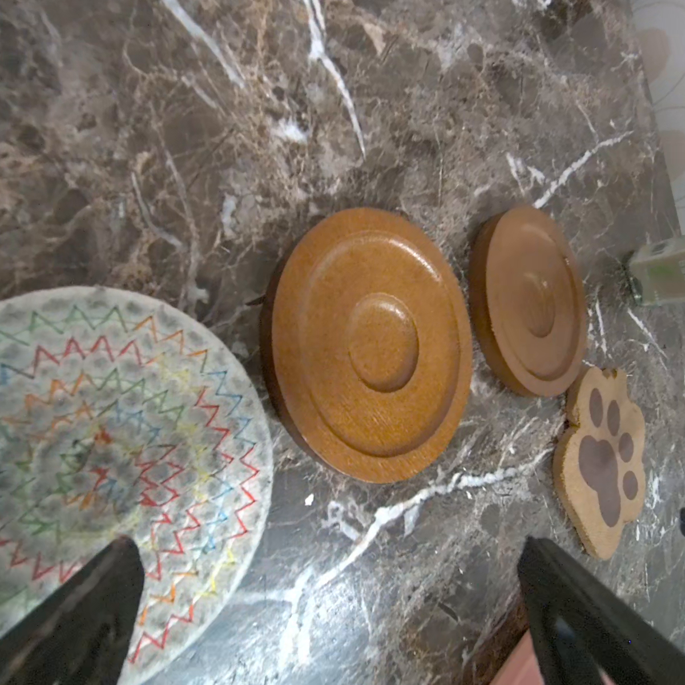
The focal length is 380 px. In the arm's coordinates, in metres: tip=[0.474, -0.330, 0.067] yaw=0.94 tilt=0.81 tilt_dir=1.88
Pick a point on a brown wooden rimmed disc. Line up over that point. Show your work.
Brown wooden rimmed disc: pixel (365, 326)
Spot straight below the gripper: (259, 522)
Gap right in the image ≈ 0.044 m
Gap up in the image ≈ 0.068 m
Image right, in the arm's axes = (cos(yaw), sin(yaw)) = (cos(0.94), sin(0.94)) = (0.590, 0.808)
Image up, in the arm's axes = (-sin(yaw), cos(yaw)) = (-0.808, 0.590)
Move = gap right · image right + gap up · image up = 0.044 · (0.590, 0.808) + 0.068 · (-0.808, 0.590) = (-0.029, 0.076) m
Goal = tip + move = (0.474, -0.330) + (-0.029, 0.076) = (0.445, -0.254) m
Length of the move = √((-0.029)² + 0.076²) = 0.081 m
Lined up already (within 0.02 m)? 0.081 ≥ 0.02, so no
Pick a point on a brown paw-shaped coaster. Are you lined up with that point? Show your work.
Brown paw-shaped coaster: pixel (597, 458)
Spot straight below the gripper: (259, 522)
Gap right in the image ≈ 0.245 m
Gap up in the image ≈ 0.005 m
Image right, in the arm's axes = (cos(yaw), sin(yaw)) = (cos(0.94), sin(0.94)) = (0.590, 0.808)
Image up, in the arm's axes = (-sin(yaw), cos(yaw)) = (-0.808, 0.590)
Move = gap right · image right + gap up · image up = 0.245 · (0.590, 0.808) + 0.005 · (-0.808, 0.590) = (0.141, 0.201) m
Goal = tip + move = (0.474, -0.330) + (0.141, 0.201) = (0.615, -0.129) m
Length of the move = √(0.141² + 0.201²) = 0.246 m
Lined up (within 0.02 m)? 0.246 ≥ 0.02, so no
